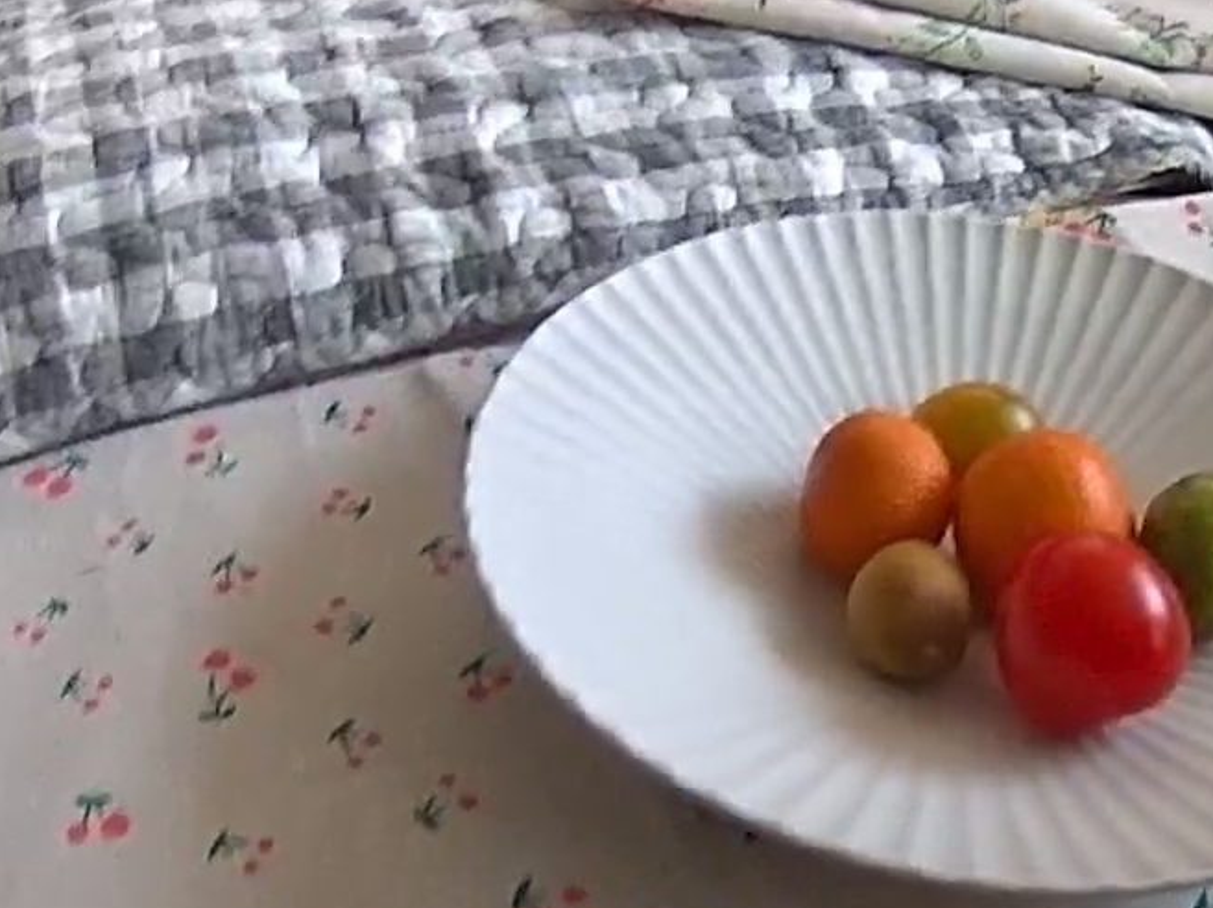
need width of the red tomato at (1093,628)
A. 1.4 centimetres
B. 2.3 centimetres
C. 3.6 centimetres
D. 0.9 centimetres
C.
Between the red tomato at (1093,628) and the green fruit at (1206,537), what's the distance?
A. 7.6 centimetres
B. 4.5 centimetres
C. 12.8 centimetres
B.
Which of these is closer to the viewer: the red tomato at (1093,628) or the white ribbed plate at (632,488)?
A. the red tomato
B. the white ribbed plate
A.
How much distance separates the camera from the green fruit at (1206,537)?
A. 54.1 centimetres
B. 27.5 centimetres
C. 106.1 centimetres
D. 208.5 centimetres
B.
